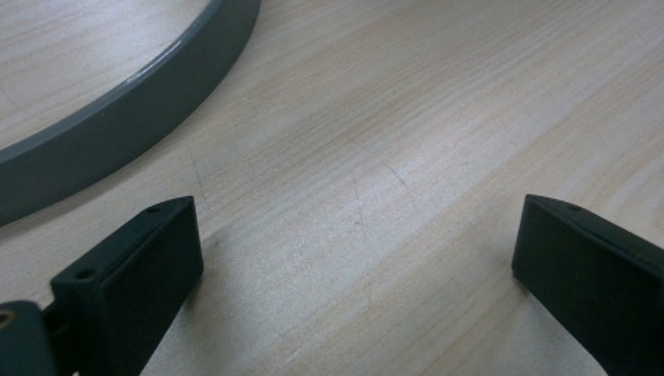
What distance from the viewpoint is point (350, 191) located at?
11.0 centimetres

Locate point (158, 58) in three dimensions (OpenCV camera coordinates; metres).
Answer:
(-0.054, -0.041, 0.106)

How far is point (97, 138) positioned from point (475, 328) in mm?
122

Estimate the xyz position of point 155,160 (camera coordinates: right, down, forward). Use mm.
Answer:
(-60, -10, 115)

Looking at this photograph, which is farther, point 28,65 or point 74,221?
point 28,65

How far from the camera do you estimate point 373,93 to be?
0.129 metres

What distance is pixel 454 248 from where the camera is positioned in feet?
0.334

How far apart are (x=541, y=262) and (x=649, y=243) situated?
0.066 ft

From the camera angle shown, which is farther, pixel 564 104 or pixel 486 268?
pixel 564 104

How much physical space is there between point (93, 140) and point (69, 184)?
0.057ft

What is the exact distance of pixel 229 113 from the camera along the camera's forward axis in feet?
0.408

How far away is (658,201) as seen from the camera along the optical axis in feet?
0.360

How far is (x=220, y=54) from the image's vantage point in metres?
0.126

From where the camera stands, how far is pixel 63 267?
0.098 metres

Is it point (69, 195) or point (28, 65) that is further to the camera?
point (28, 65)

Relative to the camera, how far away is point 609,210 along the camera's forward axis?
10.8 centimetres

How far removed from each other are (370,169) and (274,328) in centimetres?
5.7

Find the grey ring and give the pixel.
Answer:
[118,102]
